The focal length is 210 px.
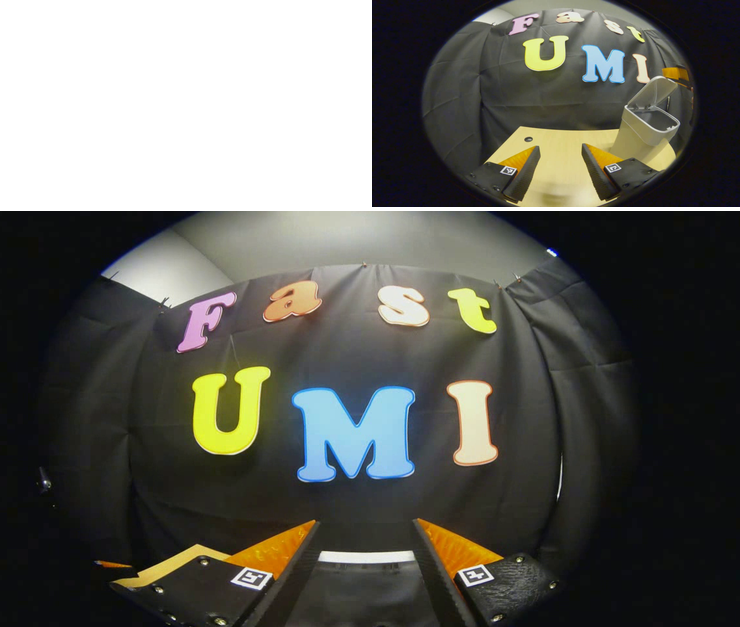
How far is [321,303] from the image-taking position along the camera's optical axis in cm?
62.3

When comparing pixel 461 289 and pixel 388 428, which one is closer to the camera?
pixel 388 428

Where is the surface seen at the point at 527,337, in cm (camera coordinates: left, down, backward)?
(-66.1, -41.0, -62.8)

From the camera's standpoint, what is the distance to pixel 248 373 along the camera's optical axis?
0.549 meters

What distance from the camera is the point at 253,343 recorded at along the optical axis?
1.839 ft

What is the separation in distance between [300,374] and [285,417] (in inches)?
5.72

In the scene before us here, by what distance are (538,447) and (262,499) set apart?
923 millimetres

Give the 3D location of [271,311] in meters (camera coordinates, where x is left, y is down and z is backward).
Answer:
(0.334, -0.430, -0.574)

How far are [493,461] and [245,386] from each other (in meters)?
0.799

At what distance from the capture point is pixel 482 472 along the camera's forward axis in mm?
546

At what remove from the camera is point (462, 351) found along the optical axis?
614 millimetres

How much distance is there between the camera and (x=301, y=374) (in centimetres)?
57.2

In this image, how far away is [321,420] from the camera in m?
0.543

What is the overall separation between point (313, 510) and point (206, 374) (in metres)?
0.594

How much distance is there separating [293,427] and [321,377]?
177 mm

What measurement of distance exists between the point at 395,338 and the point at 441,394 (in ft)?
0.813

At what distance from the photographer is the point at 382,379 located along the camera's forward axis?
1.894 feet

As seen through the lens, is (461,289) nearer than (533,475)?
No

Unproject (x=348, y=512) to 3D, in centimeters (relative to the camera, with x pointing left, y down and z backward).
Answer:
(5.8, 28.7, -51.1)

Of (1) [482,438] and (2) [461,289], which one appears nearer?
(1) [482,438]

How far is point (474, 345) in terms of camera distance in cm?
62.5
